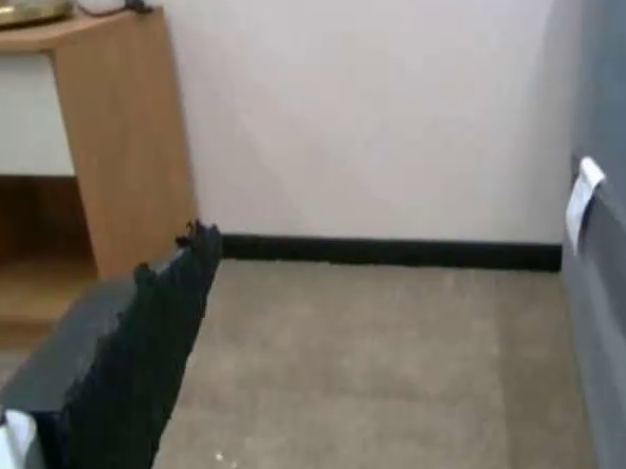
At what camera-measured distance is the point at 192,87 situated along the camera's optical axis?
46.06 inches

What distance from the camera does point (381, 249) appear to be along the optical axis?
3.768ft

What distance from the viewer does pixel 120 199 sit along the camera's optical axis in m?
0.991

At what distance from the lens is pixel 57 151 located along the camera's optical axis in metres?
0.894

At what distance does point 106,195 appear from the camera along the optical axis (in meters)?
0.955

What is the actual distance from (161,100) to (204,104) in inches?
3.72

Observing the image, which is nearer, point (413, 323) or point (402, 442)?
point (402, 442)

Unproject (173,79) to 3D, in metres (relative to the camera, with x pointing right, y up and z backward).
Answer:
(-0.288, 0.247, -1.157)

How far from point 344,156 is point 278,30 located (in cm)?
23.4

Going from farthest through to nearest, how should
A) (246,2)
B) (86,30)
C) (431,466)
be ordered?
(246,2), (86,30), (431,466)

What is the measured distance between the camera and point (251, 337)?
101.4 centimetres

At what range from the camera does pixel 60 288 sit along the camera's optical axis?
42.93 inches

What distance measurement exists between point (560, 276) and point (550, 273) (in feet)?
0.075

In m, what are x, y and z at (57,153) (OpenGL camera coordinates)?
(-0.400, 0.096, -0.895)

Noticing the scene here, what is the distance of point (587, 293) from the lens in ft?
2.123

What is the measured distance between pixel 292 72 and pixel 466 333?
534 mm

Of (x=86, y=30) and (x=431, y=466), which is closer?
(x=431, y=466)

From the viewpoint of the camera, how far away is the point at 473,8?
95.6 cm

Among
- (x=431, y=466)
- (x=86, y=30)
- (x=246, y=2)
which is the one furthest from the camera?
(x=246, y=2)

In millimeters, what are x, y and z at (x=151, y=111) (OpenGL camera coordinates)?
(-312, 183, -1085)

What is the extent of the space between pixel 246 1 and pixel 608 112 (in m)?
0.708

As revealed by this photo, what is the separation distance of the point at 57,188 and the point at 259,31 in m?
0.573
